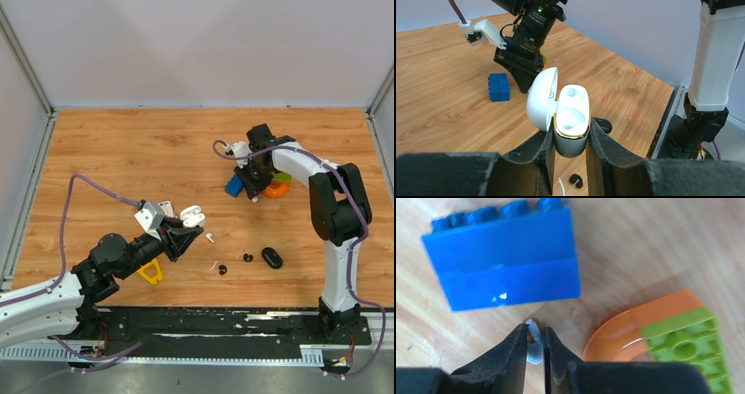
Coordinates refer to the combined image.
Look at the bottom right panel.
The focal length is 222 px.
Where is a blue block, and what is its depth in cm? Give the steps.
Location: (504, 253)
Edges: (431, 262), (575, 244)
Size in the image = √((575 − 431)² + (262 − 244)²) = 145 px
True size ≈ 6.3 cm
Depth = focal length × true size ÷ size in the image = 222 × 6.3 ÷ 145 = 9.6 cm
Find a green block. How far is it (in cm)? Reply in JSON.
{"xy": [693, 340], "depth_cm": 10.5}
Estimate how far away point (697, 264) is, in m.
0.119
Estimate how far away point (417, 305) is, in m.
0.150
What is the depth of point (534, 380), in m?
0.177
